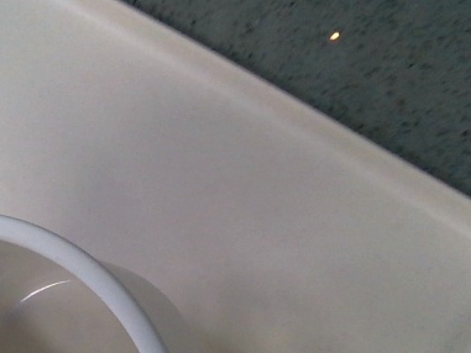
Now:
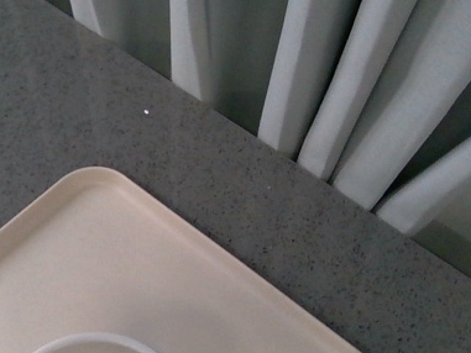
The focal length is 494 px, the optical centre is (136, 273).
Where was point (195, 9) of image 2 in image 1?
out of view
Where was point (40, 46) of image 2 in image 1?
out of view
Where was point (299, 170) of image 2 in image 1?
out of view
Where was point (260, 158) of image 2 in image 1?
out of view
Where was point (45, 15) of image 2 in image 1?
out of view
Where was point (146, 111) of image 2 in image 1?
out of view
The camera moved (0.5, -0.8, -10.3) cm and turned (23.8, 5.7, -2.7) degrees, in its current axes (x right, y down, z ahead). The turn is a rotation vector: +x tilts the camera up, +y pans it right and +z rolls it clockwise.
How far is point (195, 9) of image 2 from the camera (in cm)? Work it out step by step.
Match in image 1: out of view, so can't triangulate
Depth by eye ≈ 33.9 cm
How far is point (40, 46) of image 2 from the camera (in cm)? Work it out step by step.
Match in image 1: out of view, so can't triangulate
Depth by eye ≈ 48.7 cm
